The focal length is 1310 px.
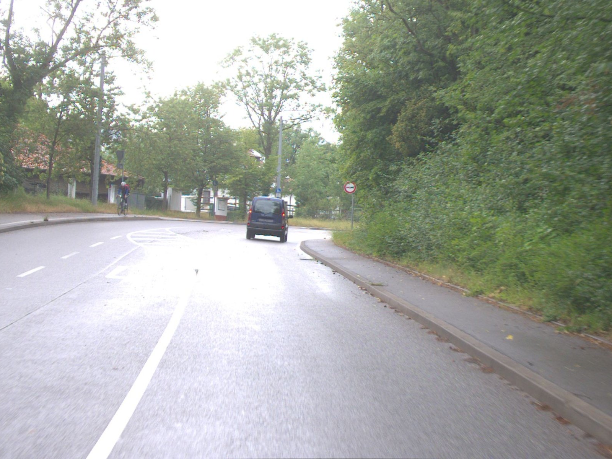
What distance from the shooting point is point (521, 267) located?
19.7 m

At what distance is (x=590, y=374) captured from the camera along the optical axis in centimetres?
1105

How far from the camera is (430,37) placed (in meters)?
35.6

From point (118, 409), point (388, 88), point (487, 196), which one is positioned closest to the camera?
point (118, 409)

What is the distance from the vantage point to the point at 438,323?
53.4 feet

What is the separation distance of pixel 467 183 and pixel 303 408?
62.1 ft

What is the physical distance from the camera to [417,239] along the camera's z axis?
103 ft

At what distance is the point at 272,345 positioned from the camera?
13754 mm

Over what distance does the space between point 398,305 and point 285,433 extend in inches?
430

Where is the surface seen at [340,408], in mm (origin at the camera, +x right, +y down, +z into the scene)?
(257, 1321, 9727)

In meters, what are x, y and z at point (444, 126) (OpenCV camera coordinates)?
(3.86, -2.86, 36.44)

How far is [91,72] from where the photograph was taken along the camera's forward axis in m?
75.7

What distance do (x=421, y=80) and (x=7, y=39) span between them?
89.4ft

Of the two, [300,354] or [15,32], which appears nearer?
[300,354]

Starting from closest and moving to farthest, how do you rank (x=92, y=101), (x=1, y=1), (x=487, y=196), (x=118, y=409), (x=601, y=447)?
(x=601, y=447) < (x=118, y=409) < (x=487, y=196) < (x=1, y=1) < (x=92, y=101)

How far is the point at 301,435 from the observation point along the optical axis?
8.56 meters

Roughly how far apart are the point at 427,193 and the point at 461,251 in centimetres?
977

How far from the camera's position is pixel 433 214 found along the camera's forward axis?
101 feet

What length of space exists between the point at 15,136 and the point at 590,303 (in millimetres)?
42706

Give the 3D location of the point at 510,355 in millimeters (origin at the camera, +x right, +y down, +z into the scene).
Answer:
(1974, 1210, 12628)

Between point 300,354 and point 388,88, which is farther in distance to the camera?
point 388,88

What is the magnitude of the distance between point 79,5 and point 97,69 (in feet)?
36.5

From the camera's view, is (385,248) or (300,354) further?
(385,248)
